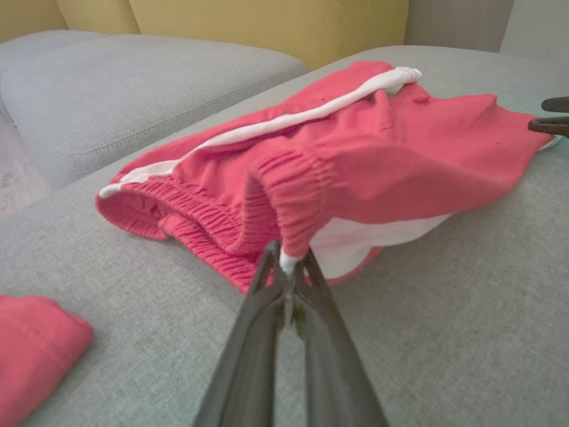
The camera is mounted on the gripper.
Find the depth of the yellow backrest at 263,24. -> ~77.0 cm
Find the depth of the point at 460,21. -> ~72.8 cm
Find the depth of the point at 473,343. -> ~11.3 cm
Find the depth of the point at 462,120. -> ~23.9 cm
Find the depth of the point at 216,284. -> ~15.5 cm
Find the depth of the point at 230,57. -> ~64.9 cm
